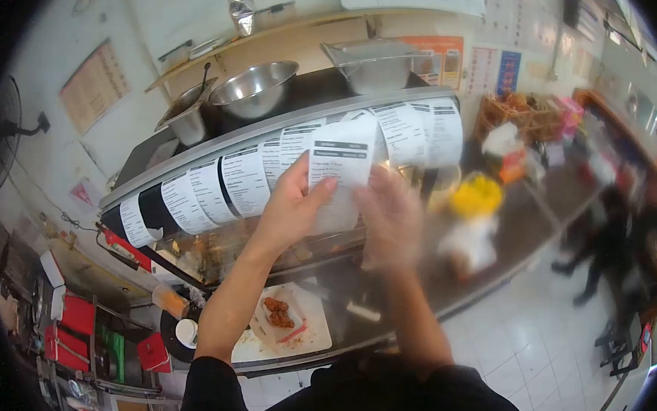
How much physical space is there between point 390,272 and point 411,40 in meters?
0.870

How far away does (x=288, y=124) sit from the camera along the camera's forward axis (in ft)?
1.286

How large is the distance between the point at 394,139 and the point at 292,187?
0.702 feet

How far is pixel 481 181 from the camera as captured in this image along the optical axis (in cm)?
98.4

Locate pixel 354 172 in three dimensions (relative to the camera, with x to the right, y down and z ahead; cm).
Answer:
(3.2, -4.2, 29.2)

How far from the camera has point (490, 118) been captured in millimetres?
966

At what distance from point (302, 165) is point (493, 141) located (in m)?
1.202

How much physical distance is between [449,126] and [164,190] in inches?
22.51

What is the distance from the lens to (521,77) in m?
0.829

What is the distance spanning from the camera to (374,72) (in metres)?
0.398

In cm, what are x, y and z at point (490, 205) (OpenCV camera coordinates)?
(73.4, -0.5, 87.4)

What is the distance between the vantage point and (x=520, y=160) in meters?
0.925

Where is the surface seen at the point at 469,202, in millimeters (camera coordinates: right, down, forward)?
(614, -17, 883)

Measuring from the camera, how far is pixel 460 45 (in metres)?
0.725

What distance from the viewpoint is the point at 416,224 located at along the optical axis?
30.7 cm

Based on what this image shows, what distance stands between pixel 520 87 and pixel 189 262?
1.834 meters

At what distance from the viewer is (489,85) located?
899 millimetres
